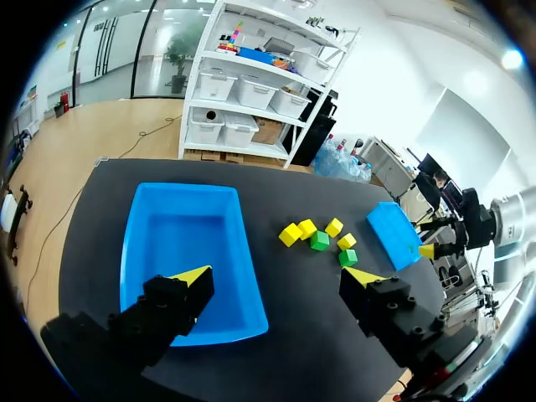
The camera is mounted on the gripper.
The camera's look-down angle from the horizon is 42°.
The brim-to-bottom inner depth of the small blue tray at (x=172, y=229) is 67 millimetres.
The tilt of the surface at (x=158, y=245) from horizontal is 0°.
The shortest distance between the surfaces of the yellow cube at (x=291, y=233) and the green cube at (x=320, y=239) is 37 millimetres.
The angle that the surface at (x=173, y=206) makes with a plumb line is 4°.
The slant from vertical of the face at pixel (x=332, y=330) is 90°.
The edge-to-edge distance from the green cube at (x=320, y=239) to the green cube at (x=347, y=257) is 41 millimetres.
